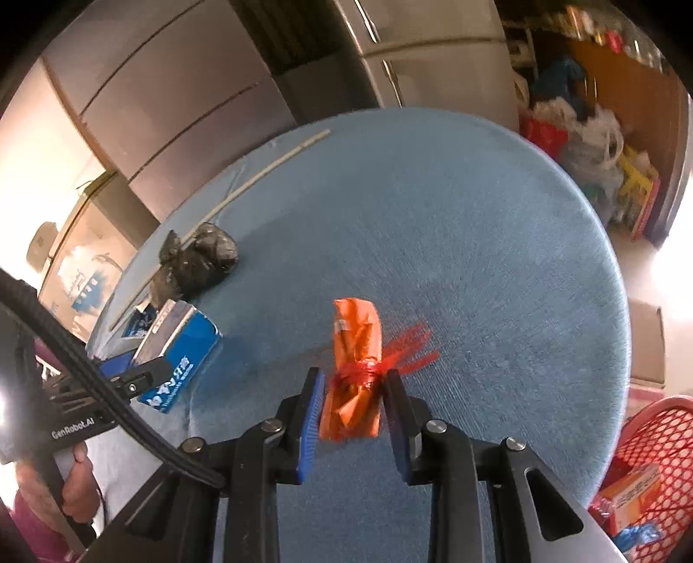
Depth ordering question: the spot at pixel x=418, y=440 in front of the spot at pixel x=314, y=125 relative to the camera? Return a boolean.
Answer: true
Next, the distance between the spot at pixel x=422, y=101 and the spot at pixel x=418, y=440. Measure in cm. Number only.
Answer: 84.2
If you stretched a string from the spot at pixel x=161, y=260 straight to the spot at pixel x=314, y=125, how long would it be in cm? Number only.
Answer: 46.8
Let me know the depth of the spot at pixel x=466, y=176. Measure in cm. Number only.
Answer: 21.9
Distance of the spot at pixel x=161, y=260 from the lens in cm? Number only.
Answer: 23.6
